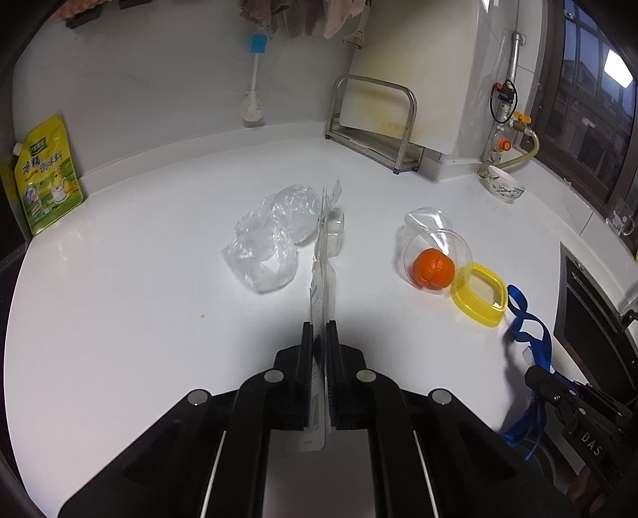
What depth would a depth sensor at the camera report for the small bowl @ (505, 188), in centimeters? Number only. 43.3
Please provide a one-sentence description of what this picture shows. A black gripper holds a thin, clear plastic item above a white kitchen counter, on which there are a crumpled clear bag, a transparent container with an orange object inside, a metal rack and a small bowl near the sink.
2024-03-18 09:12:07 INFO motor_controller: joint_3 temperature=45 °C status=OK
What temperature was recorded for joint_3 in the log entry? The recorded temperature for joint_3 was 45 °C.
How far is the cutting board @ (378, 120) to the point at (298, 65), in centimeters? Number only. 20.0
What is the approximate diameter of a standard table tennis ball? About 40 millimetres
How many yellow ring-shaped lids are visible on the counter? One lid
